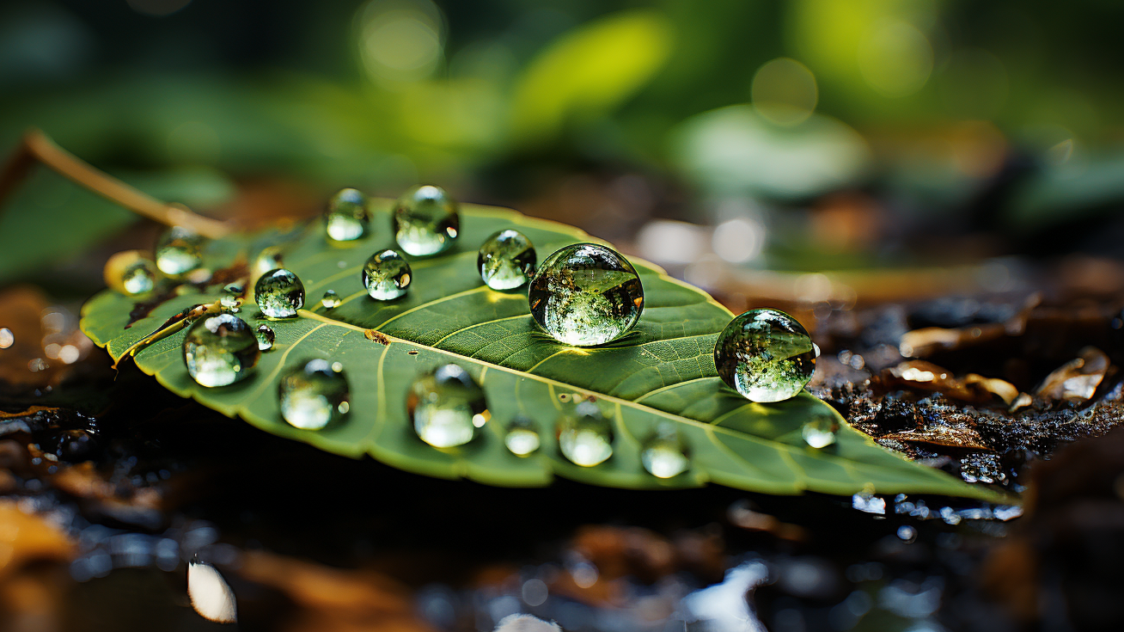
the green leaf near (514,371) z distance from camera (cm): 4.8
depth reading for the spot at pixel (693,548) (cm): 4.1
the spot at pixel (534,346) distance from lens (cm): 5.0
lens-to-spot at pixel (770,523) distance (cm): 4.2
